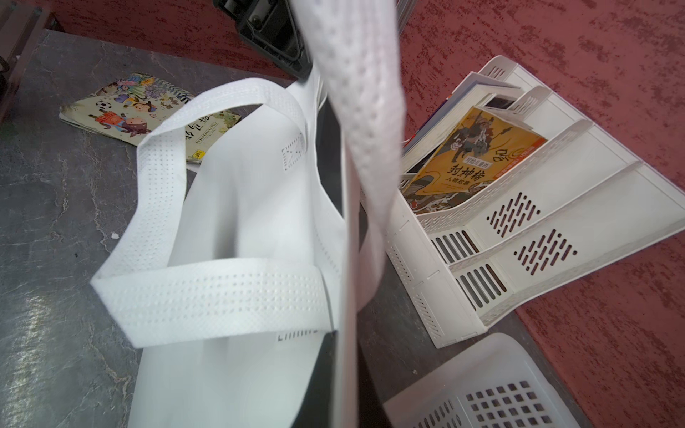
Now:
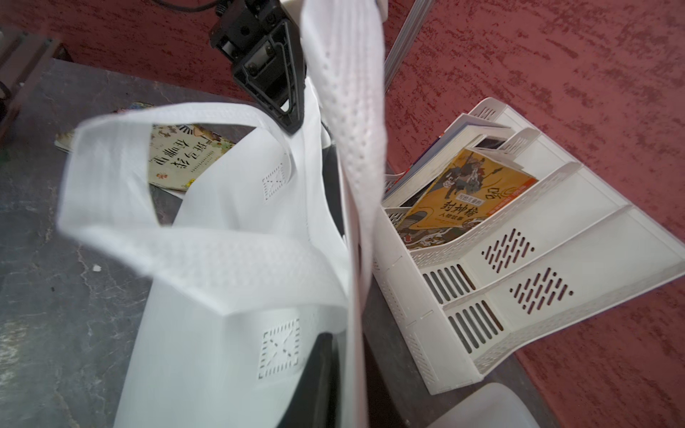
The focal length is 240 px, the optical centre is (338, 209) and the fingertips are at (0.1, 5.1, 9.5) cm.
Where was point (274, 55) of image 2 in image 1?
[275, 3]
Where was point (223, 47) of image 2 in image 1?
[224, 5]
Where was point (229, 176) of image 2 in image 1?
[241, 149]
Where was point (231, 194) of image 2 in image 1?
[245, 167]
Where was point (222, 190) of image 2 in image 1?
[235, 163]
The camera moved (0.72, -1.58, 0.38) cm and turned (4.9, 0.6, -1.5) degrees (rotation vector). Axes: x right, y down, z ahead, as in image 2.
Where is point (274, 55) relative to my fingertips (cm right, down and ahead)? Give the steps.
In image 1: (275, 3)
Lens distortion: small, but non-square pixels can throw off triangulation
Depth ≈ 19.8 cm
Right of the camera ≈ -5.3 cm
Down from the camera ≈ -11.8 cm
From the fingertips = (right, down, depth) − fingertips = (-5.3, -11.8, 19.8) − (0.1, 5.1, 9.5) = (-5.4, -16.9, 10.3) cm
Between the fingers? no
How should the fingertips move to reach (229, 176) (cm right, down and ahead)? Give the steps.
In image 1: (241, 149)
Lens distortion: small, but non-square pixels can throw off triangulation
Depth ≈ 25.6 cm
Right of the camera ≈ -11.6 cm
Down from the camera ≈ -3.3 cm
From the fingertips = (right, down, depth) − fingertips = (-11.6, -3.3, 25.6) − (0.1, 5.1, 9.5) = (-11.7, -8.4, 16.1) cm
Between the fingers? no
